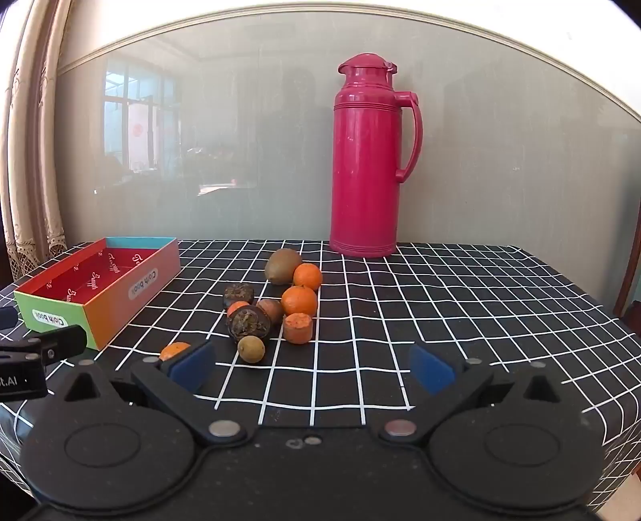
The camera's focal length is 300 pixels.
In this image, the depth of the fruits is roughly 323 millimeters.
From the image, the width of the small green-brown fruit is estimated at 25 millimeters.
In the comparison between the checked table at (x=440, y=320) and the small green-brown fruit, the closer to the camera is the small green-brown fruit.
